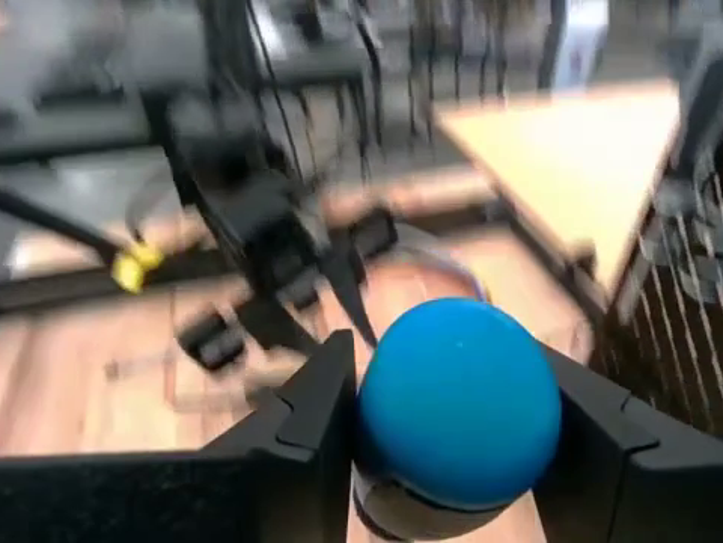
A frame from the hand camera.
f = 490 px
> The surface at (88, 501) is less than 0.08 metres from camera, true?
yes
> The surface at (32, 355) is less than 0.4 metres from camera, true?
no
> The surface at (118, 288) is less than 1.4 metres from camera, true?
yes
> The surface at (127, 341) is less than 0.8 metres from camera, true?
yes
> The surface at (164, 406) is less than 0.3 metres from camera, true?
no
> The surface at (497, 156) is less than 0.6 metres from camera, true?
no
